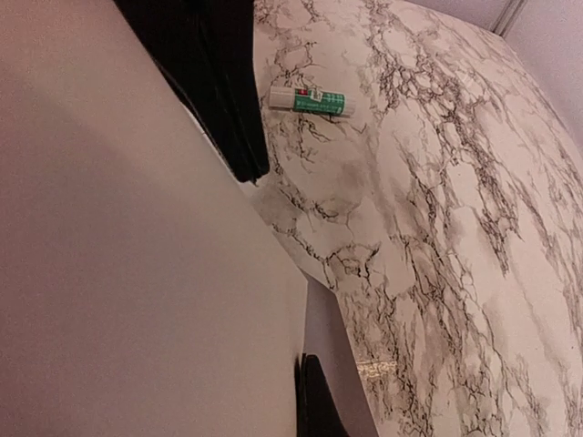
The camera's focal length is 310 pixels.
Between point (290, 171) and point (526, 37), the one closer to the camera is point (290, 171).
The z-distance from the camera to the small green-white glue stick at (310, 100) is 0.28 metres.
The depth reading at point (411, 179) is 0.27 metres.
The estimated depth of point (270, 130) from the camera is 0.27 metres.
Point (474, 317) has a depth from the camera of 0.21 metres.
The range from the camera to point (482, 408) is 0.18 metres.
